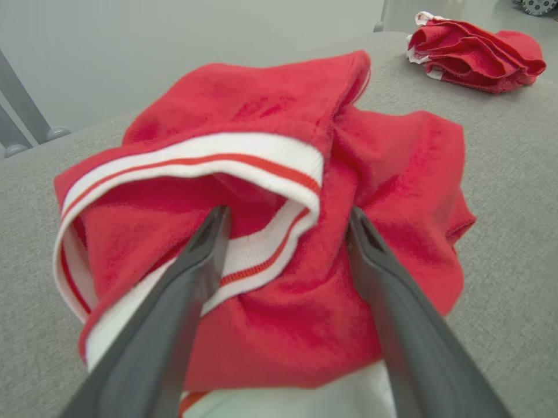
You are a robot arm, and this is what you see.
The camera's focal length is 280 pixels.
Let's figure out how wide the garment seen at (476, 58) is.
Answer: ~6.3 centimeters
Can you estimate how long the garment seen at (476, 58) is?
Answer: ~14.6 centimeters
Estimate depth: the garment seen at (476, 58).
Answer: ~30.6 centimeters
